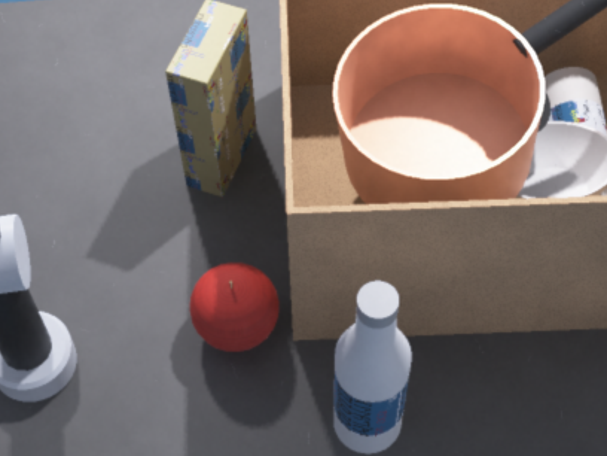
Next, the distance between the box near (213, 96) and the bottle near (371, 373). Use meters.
0.299m
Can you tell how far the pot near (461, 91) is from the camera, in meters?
1.031m
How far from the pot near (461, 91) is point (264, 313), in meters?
0.267m
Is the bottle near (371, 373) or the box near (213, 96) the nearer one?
the bottle
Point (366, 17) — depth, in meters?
1.121m
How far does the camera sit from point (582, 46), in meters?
1.170m
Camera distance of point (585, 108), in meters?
1.114m
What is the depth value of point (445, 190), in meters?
0.903m
